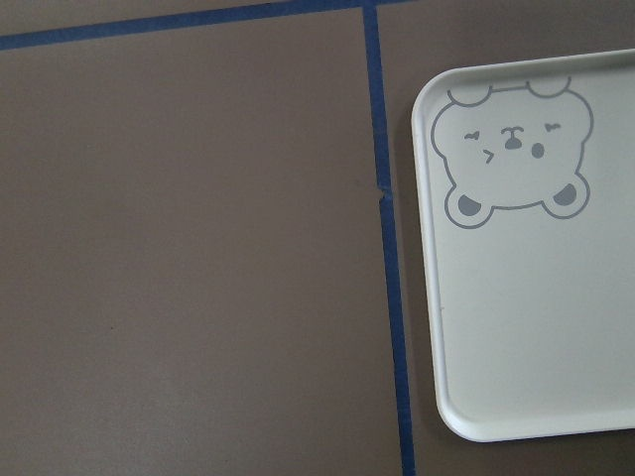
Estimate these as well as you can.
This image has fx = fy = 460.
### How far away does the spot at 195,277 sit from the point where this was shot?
That's 344 mm.

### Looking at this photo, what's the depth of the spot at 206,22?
Looks like 327 mm.

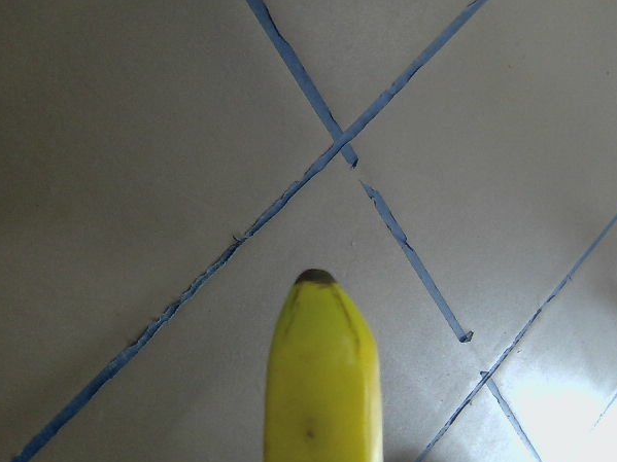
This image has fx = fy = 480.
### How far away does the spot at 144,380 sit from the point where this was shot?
That's 345 mm.

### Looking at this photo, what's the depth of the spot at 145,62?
Looks like 280 mm.

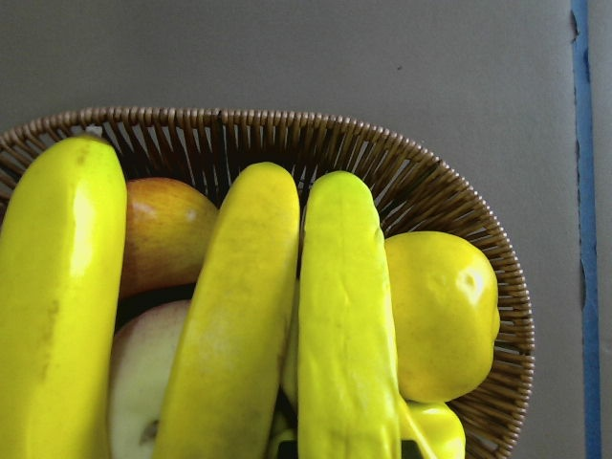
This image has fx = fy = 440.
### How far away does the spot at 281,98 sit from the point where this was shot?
That's 252 mm.

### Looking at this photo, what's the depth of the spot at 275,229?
Looks like 165 mm.

